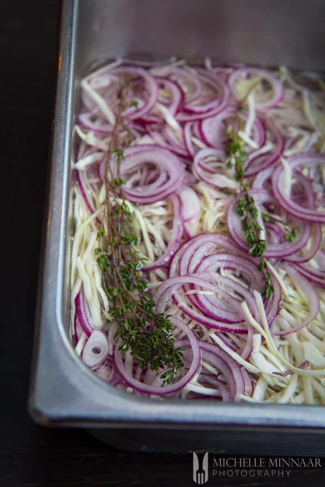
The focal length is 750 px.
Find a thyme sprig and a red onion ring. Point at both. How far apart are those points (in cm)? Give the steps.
Thyme sprig: pixel (129, 272), depth: about 46.1 cm
Red onion ring: pixel (163, 388), depth: about 42.5 cm
Difference across the image: about 6.8 cm
Depth difference = 46.1 - 42.5 = 3.6 cm
Straight-line distance = sqrt(difference across the image^2 + depth difference^2) = sqrt(6.8^2 + 3.6^2) = 7.7 cm
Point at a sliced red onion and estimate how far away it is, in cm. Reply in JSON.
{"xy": [194, 314], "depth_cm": 45.8}
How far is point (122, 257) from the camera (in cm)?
47.8
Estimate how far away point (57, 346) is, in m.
0.391
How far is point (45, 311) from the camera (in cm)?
39.8
